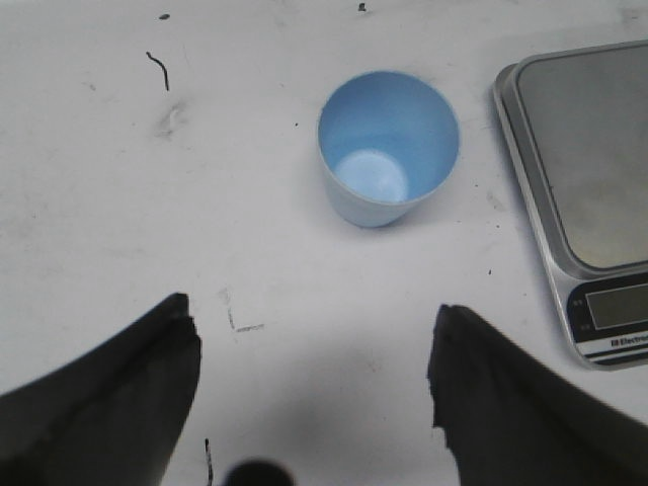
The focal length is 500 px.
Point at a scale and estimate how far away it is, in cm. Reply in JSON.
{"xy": [572, 106], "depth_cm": 31.6}
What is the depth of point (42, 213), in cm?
32.2
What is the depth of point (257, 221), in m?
0.326
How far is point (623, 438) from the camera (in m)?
0.066
